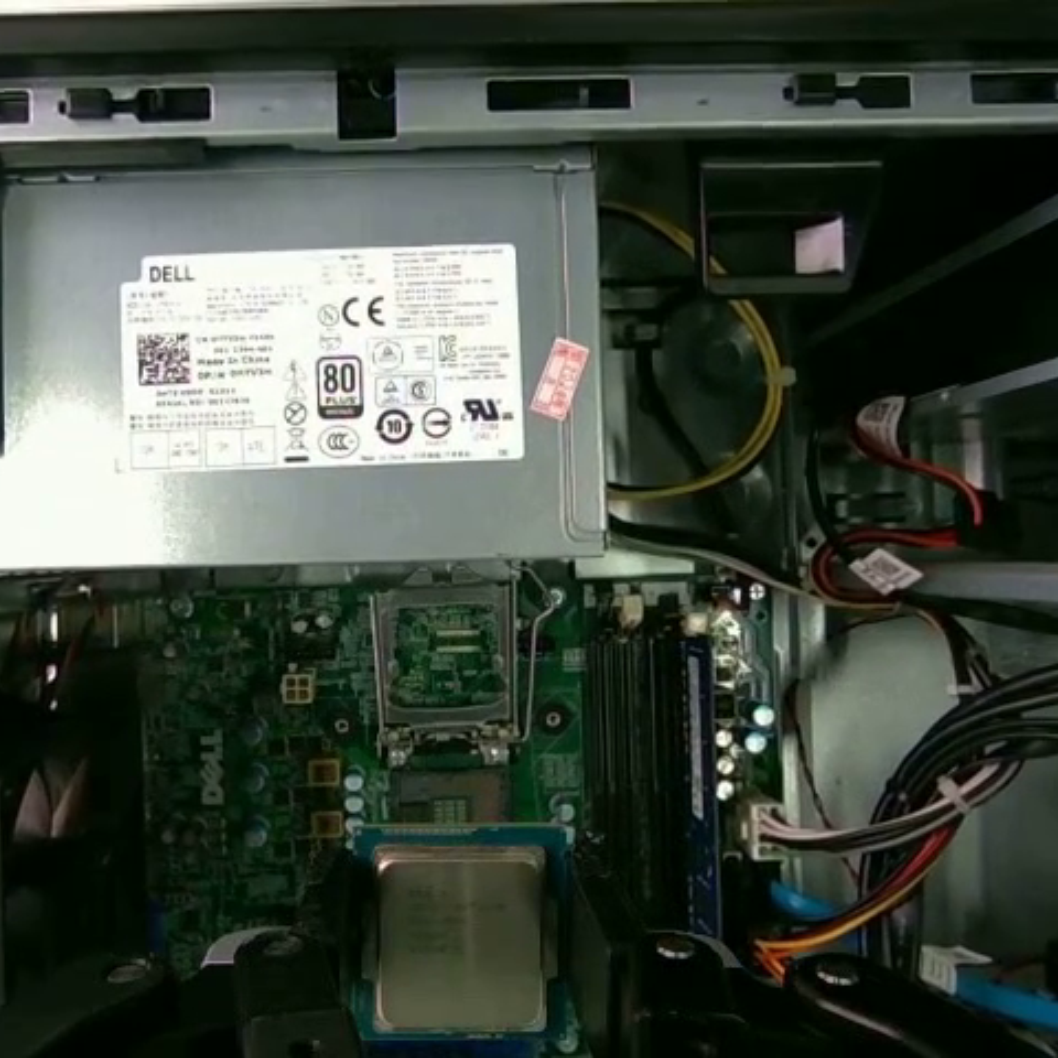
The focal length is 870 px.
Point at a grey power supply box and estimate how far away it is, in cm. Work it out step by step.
Location: (278, 351)
Endpoints: (6, 368), (578, 353)
Apparent size = sqrt((578 - 6)^2 + (368 - 353)^2) = 572 px
Actual size: about 11.2 cm
Depth = focal length * actual size / apparent size = 870 * 11.2 / 572 = 17.0 cm
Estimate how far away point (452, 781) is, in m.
0.309
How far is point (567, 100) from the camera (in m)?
0.162
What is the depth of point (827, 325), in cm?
30.2
